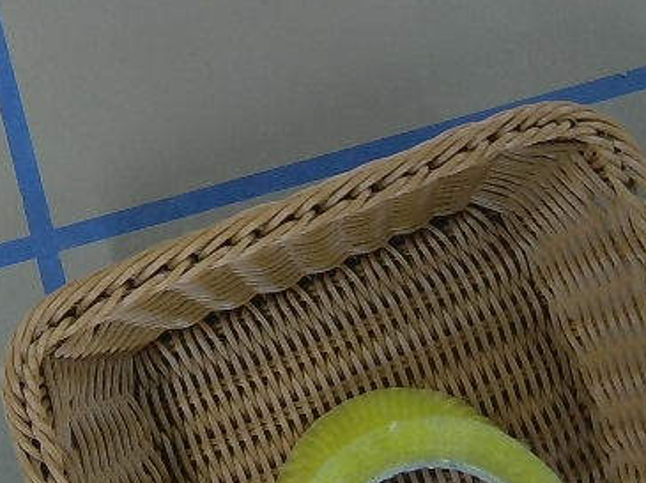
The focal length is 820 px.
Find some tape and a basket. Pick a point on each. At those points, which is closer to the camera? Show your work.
Tape: at (377, 436), depth ≈ 29.1 cm
Basket: at (499, 264), depth ≈ 34.7 cm
Compare the depths: 29.1 < 34.7
Closer: tape
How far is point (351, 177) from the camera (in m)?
0.296
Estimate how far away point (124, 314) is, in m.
0.307
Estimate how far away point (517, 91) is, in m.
0.375
